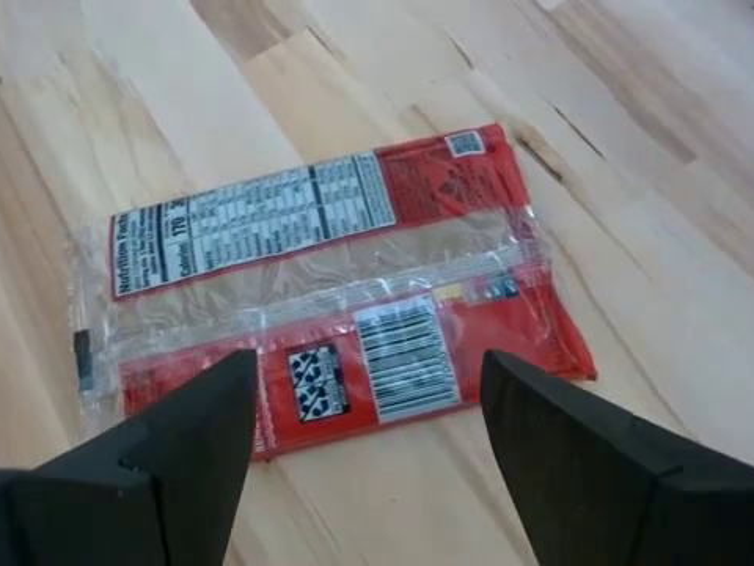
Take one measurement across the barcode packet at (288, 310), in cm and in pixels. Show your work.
Real span ≈ 17.7 cm
Opposite edges: (79, 362), (544, 247)
Apparent span = sqrt((544 - 79)^2 + (362 - 247)^2) = 479 px
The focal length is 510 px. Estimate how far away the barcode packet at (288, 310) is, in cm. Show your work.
Distance from the camera = focal length * real span / apparent span = 510 * 17.7 / 479 = 18.8 cm
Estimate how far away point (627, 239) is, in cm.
19.3
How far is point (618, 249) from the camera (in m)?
0.192
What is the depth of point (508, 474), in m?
0.091
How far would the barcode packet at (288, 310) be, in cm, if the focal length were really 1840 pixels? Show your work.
Distance from the camera = focal length * real span / apparent span = 1840 * 17.7 / 479 = 68.0 cm
